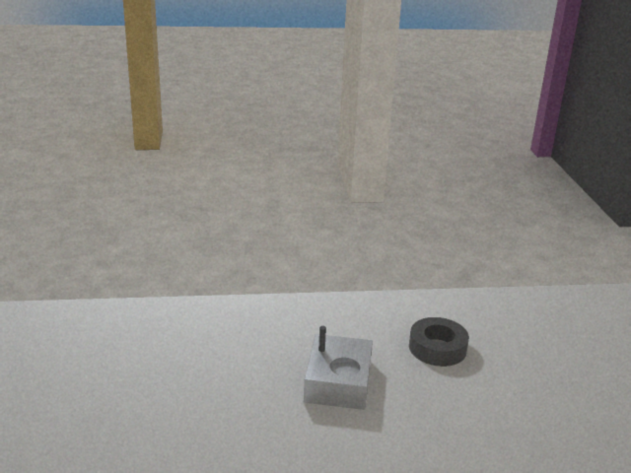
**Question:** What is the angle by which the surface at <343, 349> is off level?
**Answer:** 0°

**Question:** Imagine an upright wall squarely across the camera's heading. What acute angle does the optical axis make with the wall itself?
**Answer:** 62°

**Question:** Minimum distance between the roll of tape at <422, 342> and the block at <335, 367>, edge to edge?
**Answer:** 1.8 inches

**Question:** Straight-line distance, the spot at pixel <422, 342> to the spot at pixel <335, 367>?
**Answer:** 4.0 inches

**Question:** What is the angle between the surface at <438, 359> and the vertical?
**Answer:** 0°

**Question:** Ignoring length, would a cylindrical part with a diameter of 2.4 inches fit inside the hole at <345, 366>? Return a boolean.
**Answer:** false

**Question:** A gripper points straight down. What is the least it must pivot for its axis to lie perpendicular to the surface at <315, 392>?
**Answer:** 90°

